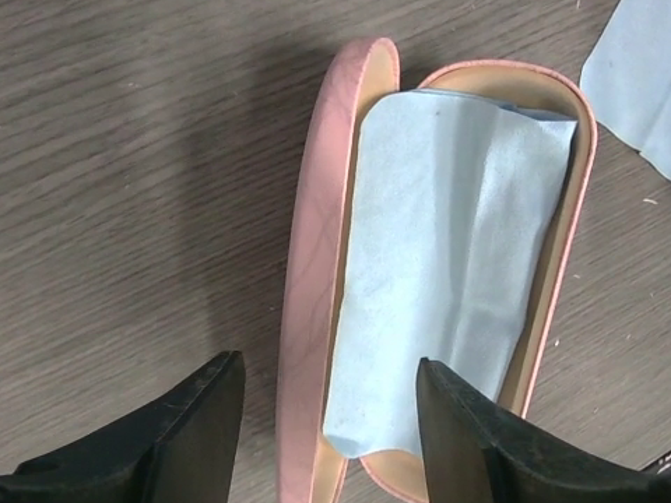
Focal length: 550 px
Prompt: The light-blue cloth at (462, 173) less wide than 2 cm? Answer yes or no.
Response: No

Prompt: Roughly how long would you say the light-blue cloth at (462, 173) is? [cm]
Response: 13.3 cm

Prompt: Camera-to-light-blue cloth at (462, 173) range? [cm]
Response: 17.7 cm

